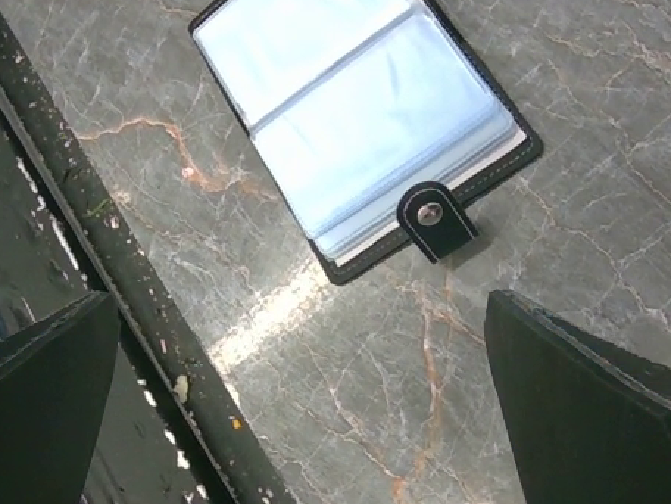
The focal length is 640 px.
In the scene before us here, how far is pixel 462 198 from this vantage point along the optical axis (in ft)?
0.858

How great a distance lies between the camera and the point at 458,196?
0.261m

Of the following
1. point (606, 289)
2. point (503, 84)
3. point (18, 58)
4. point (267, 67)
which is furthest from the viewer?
point (18, 58)

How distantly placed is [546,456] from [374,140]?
0.575 ft

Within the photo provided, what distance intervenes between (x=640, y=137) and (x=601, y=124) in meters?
0.015

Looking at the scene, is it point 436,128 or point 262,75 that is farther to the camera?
point 262,75

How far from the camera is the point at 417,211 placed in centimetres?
23.1

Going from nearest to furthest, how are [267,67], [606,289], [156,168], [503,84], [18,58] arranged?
[606,289] → [503,84] → [267,67] → [156,168] → [18,58]

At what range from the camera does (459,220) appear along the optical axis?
0.240 meters

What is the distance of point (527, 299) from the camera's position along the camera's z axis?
0.252m

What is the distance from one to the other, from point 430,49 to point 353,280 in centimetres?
10.2

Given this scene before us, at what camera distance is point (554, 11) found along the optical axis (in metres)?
0.262

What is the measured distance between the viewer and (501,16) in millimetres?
269

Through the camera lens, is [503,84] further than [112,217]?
No

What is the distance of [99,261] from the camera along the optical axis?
329 mm

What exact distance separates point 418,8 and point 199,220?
140 millimetres

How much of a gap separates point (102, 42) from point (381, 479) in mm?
267

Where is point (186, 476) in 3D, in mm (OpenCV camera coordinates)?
(-69, 103, 291)

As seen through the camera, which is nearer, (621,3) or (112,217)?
(621,3)

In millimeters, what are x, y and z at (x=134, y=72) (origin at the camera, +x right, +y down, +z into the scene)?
(-108, -96, 331)

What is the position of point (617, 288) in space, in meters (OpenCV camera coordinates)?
(0.105, 0.013, 0.242)

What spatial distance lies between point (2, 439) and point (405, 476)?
19.5 cm

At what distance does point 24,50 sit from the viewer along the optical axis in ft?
1.185
